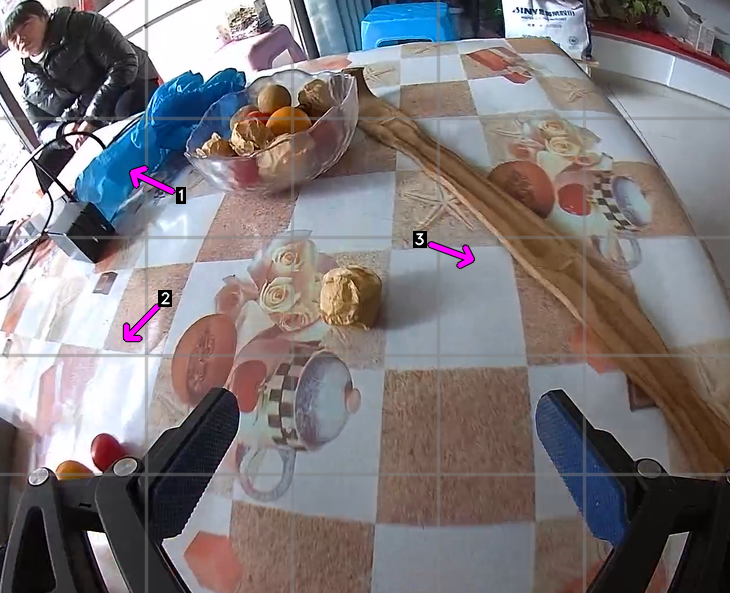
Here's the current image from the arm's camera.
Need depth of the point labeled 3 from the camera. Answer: Somewhere near 17.4 cm.
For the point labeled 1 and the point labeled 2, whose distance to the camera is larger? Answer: The more distant is the point labeled 1.
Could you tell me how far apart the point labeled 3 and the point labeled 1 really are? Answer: roughly 30.2 cm
